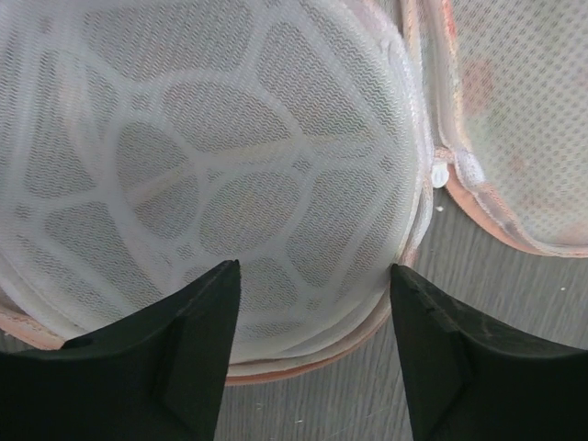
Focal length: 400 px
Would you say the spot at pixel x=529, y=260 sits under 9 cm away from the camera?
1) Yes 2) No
2)
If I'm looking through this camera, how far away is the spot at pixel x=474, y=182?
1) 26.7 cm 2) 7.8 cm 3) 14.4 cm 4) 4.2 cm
3)
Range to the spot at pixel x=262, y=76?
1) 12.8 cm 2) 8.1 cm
1)
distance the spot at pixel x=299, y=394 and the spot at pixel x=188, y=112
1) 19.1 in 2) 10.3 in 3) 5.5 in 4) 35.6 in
3)
